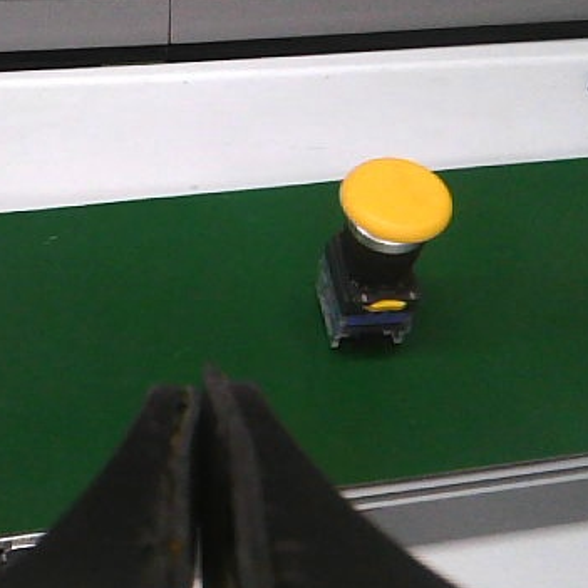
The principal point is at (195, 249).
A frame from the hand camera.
Q: Provide the 3D position vector of the yellow button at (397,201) in the camera's frame, axes x right, y down, z forward, in cm.
A: (7.1, -1.7, 29.0)
